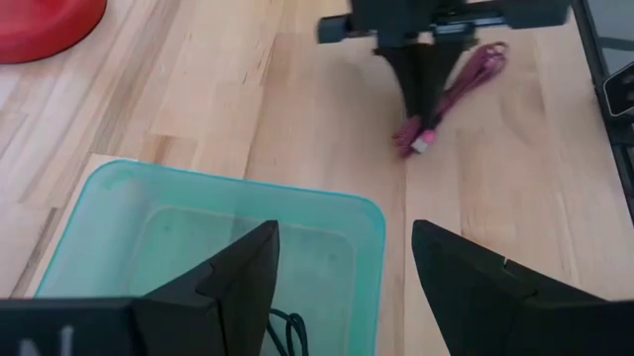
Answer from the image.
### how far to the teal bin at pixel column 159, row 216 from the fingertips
Something like 202 mm.

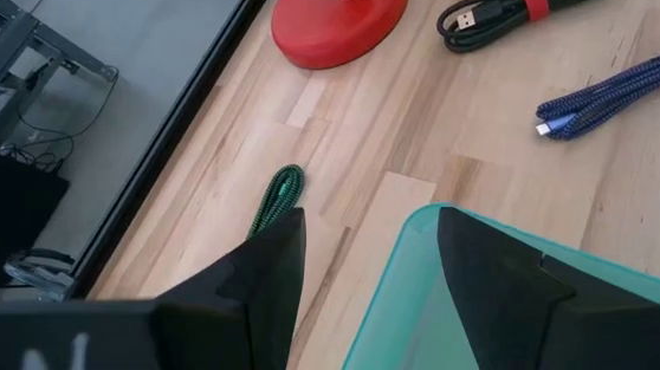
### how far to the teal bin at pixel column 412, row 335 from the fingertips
Something like 158 mm.

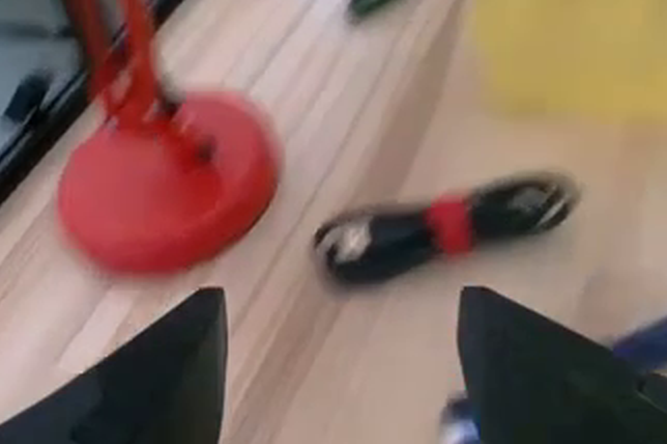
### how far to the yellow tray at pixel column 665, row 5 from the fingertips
Something like 445 mm.

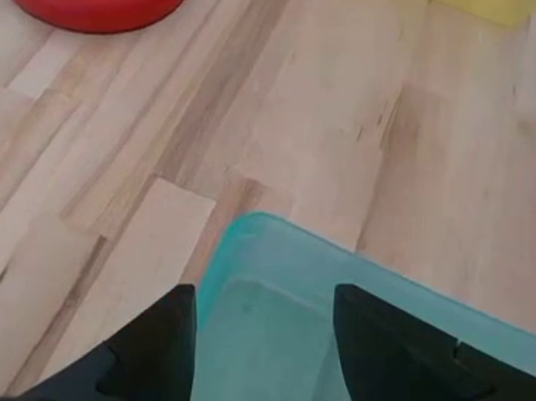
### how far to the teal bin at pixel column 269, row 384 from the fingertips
Something like 161 mm.

